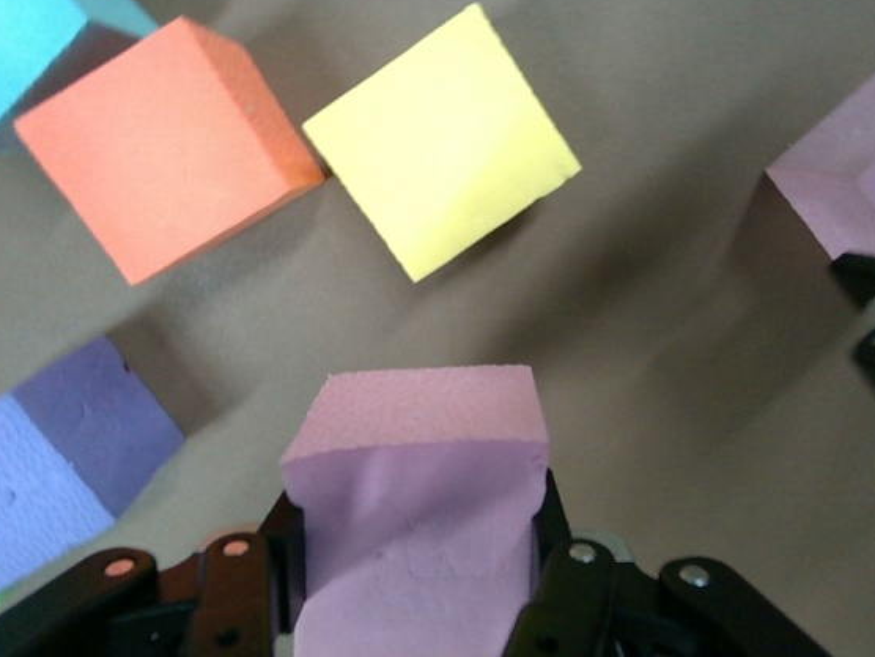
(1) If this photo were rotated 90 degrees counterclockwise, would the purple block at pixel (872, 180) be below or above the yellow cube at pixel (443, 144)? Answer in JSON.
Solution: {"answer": "above"}
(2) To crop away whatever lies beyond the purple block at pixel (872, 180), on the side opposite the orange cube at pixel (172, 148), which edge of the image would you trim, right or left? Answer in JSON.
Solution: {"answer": "right"}
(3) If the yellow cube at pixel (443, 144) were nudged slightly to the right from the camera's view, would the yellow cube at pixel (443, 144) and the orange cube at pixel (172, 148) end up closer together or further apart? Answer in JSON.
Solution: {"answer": "further apart"}
